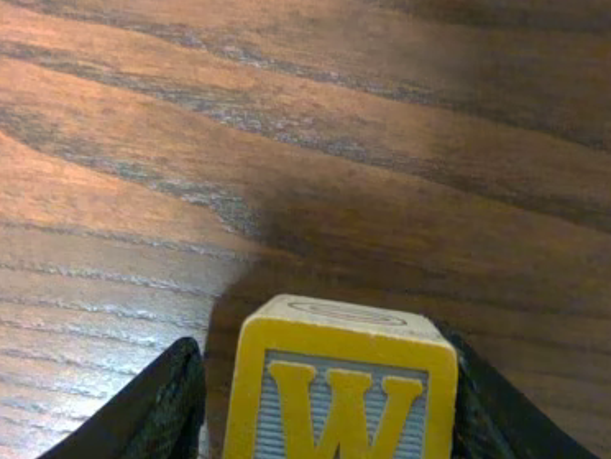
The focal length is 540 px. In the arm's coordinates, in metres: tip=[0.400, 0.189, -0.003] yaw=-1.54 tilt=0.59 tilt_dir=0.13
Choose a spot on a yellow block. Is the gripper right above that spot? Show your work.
Yellow block: pixel (344, 372)
Spot straight below the gripper: (307, 382)
Offset right in the picture ≈ 0.006 m
Offset up in the picture ≈ 0.006 m
Picture right, in the arm's axes = (cos(yaw), sin(yaw)) = (cos(-1.54), sin(-1.54)) = (0.031, -1.000)
Picture up, in the arm's axes = (-sin(yaw), cos(yaw)) = (1.000, 0.031)
Move = offset right · picture right + offset up · picture up = 0.006 · (0.031, -1.000) + 0.006 · (1.000, 0.031) = (0.006, -0.006) m
Goal = tip + move = (0.400, 0.189) + (0.006, -0.006) = (0.406, 0.183) m
Length of the move = √(0.006² + (-0.006)²) = 0.008 m
Lined up (within 0.02 m)? 0.008 < 0.02, so yes
